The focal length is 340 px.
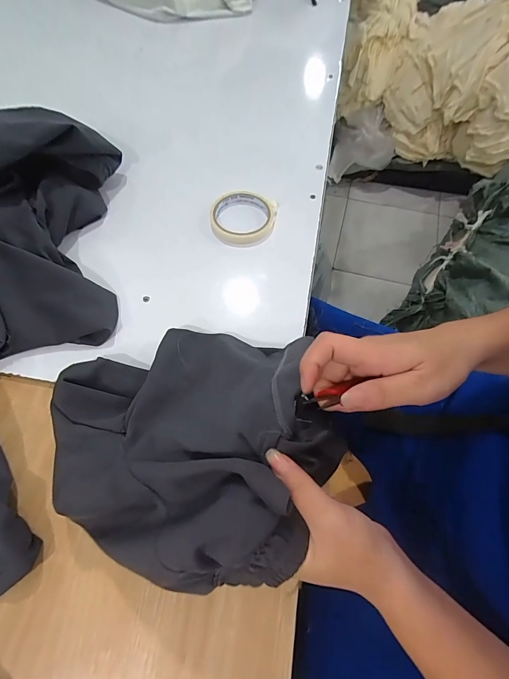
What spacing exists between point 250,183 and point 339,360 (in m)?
1.386

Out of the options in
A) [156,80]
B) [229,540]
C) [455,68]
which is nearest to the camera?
[229,540]

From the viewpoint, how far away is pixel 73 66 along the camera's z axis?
99.5cm

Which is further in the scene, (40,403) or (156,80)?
(156,80)

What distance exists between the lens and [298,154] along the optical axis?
1288 mm

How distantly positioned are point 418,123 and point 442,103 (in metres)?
0.093

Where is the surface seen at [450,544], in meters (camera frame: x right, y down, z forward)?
(0.181, 0.190, 0.312)

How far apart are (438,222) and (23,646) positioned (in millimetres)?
1758

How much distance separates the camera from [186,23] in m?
0.778

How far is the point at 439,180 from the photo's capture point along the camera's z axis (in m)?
1.518

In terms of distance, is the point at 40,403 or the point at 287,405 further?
the point at 40,403

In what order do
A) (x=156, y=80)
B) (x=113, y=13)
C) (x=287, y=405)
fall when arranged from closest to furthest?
(x=287, y=405) → (x=113, y=13) → (x=156, y=80)

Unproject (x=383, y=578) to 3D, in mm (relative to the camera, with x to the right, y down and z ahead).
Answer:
(83, 155, 219)

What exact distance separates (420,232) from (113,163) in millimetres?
1352

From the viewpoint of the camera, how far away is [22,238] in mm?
445

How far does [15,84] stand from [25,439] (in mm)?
1194

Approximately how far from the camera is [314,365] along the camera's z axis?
24.4cm

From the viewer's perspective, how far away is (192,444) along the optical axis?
0.957 ft

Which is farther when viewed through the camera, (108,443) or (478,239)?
(478,239)

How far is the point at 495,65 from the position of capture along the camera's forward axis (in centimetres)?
115.2

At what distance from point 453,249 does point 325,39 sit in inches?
26.08

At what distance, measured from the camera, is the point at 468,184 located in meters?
1.510

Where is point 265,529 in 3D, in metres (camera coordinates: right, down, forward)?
(0.007, 0.123, 0.219)
